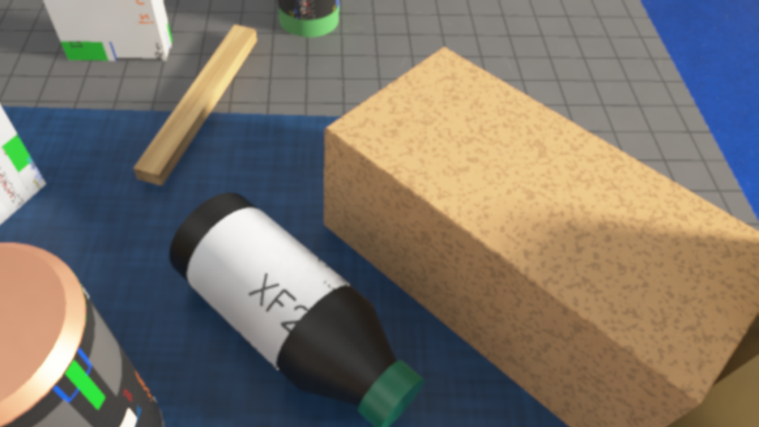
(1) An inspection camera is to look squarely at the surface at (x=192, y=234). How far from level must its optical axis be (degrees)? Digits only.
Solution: 57
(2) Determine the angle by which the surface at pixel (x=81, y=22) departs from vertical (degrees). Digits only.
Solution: 0
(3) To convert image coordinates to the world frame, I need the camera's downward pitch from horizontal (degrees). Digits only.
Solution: 52
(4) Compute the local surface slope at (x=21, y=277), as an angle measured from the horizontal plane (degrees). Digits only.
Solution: 0
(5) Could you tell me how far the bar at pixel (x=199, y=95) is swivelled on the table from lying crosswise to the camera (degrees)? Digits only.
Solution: 75
